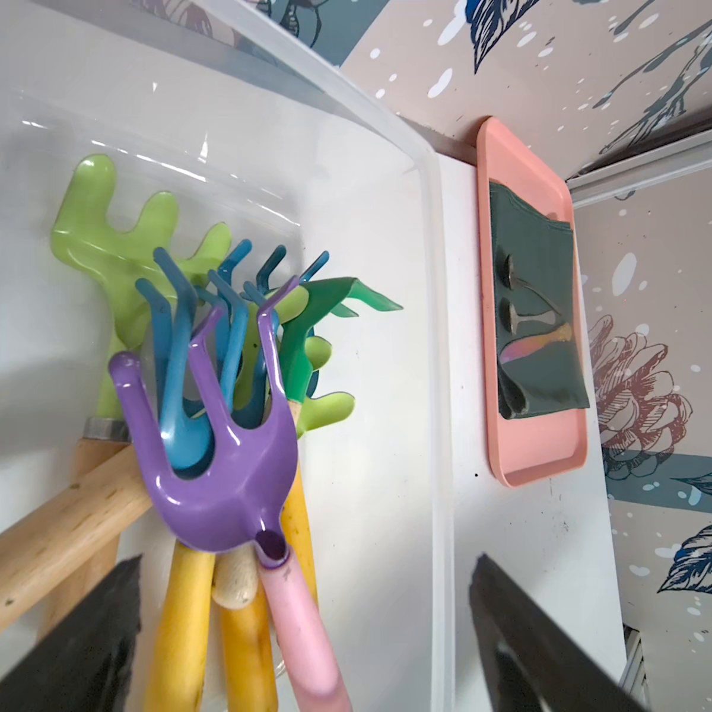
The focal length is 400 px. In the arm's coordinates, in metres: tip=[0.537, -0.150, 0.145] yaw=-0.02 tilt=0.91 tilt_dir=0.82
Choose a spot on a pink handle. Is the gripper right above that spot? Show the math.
Pink handle: pixel (305, 631)
Where the gripper would land: (188, 521)
Offset right in the picture ≈ 0.059 m
Offset up in the picture ≈ -0.053 m
Picture right, in the arm's axes = (cos(yaw), sin(yaw)) = (cos(-0.02), sin(-0.02)) = (1.000, -0.020)
Picture up, in the arm's axes = (-sin(yaw), cos(yaw)) = (0.020, 1.000)
Move = offset right × picture right + offset up × picture up = 0.059 × (1.000, -0.020) + (-0.053) × (0.020, 1.000) = (0.058, -0.054) m
Target = tip + move = (0.537, -0.150) + (0.058, -0.054) = (0.595, -0.204) m
Distance to move = √(0.058² + (-0.054)²) = 0.079 m
Lined up (within 0.02 m)? 0.079 ≥ 0.02, so no
